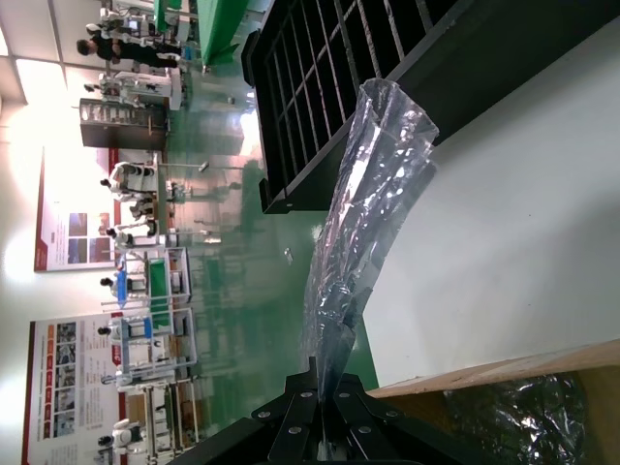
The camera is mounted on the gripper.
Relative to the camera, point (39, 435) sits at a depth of 564 centimetres.
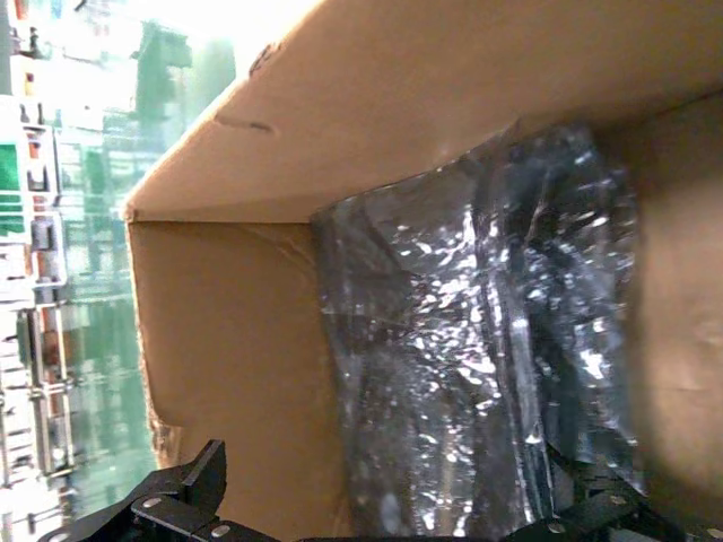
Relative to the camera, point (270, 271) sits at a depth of 26 centimetres.
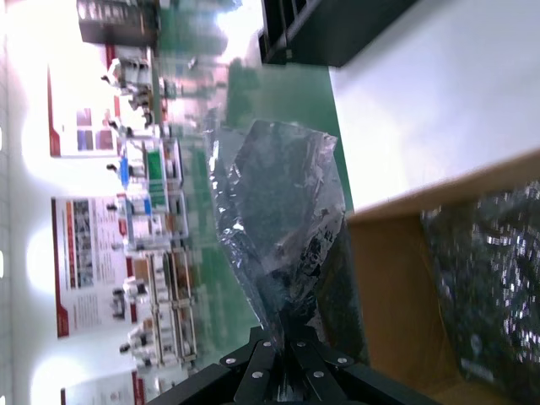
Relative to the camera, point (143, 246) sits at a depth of 635 centimetres.
